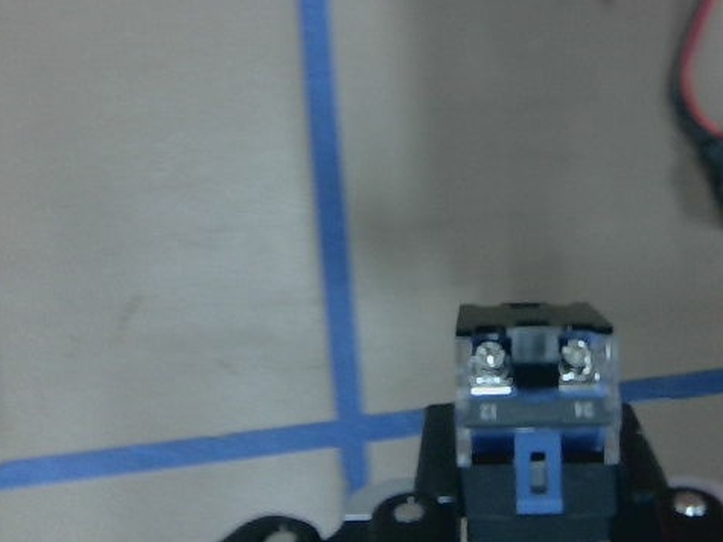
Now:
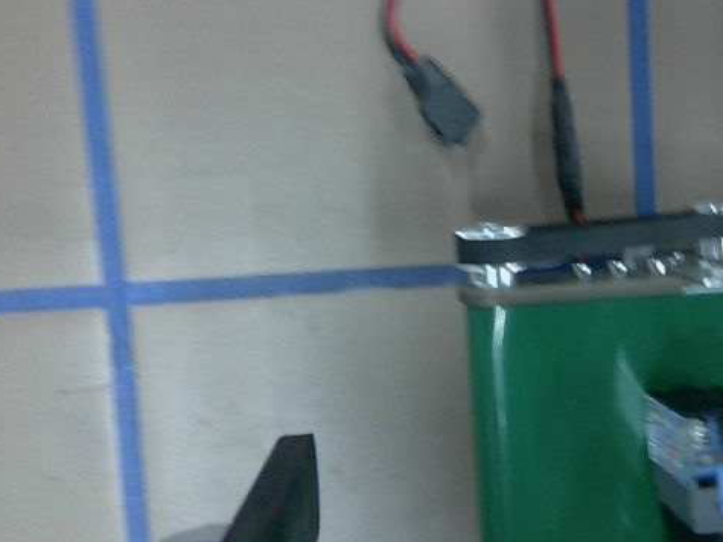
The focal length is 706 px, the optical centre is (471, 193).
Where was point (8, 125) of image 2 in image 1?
[221, 236]
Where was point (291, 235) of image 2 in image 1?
hidden
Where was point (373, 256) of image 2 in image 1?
[651, 364]
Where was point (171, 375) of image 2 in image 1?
hidden
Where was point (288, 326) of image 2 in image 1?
hidden
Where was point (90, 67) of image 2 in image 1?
[320, 159]
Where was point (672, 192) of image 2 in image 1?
out of view
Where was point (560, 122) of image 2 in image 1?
out of view
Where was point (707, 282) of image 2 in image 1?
out of view
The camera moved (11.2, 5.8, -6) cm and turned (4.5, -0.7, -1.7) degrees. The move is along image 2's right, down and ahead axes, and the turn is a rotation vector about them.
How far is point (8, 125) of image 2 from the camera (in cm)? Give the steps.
Same point in image 1: (221, 236)
Lens distortion: small
Without the rotation = (221, 236) rotated by (-4.5, 0.7, 1.7) degrees = (227, 284)
Shift in x = 227 - 8 = 219 px
Pixels from centre = 227 - 471 = -244 px
Depth = (focal length * move right - pixels from centre * move ahead) / shift = (706 * 11.2 - (-244) * (-6)) / 219 = (7907.2 - 1464) / 219 = 6443.2 / 219 = 29.4 cm
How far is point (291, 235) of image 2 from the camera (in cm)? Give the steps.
Same point in image 1: hidden, so can't triangulate
Depth ~ 31.1 cm
